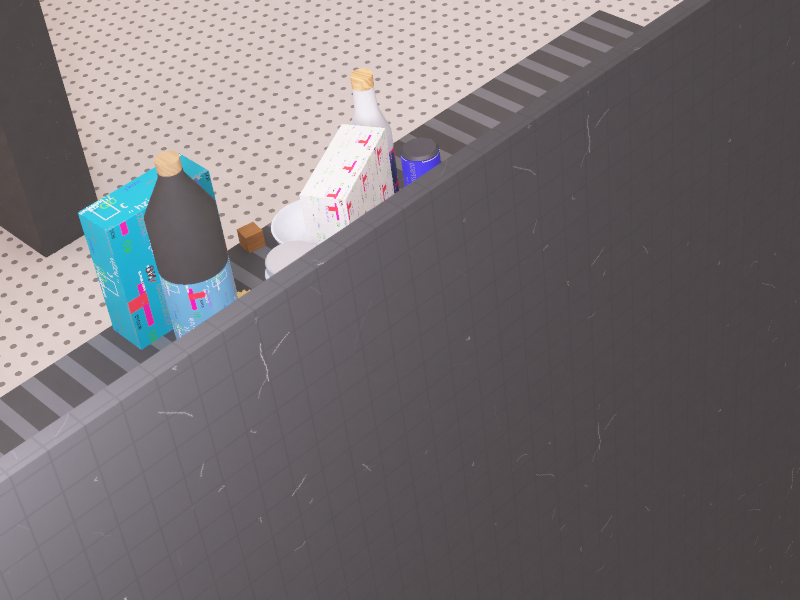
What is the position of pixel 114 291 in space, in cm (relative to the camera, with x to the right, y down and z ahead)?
(-36.7, -1.1, 196.3)

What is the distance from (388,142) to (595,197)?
73.2 centimetres

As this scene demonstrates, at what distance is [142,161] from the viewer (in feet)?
12.586

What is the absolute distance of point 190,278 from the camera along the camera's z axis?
184.1 cm

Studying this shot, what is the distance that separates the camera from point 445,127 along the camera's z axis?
7.613 feet

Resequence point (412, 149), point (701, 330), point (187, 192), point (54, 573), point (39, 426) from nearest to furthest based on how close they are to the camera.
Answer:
point (54, 573) < point (701, 330) < point (187, 192) < point (39, 426) < point (412, 149)

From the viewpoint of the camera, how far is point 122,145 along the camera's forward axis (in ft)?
12.802

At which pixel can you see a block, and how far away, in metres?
[251,237], 2.123 metres

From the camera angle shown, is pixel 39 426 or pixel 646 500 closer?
pixel 646 500

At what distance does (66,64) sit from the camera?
4.245 meters

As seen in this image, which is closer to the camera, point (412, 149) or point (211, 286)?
point (211, 286)

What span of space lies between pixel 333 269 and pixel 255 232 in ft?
3.212

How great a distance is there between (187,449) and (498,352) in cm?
35.1

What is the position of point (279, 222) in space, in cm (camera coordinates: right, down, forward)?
(-16.9, -10.9, 214.0)

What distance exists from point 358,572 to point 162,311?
2.407ft

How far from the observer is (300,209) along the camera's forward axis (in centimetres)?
216.1

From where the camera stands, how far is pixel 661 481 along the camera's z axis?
1718 mm

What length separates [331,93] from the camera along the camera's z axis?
13.065 feet
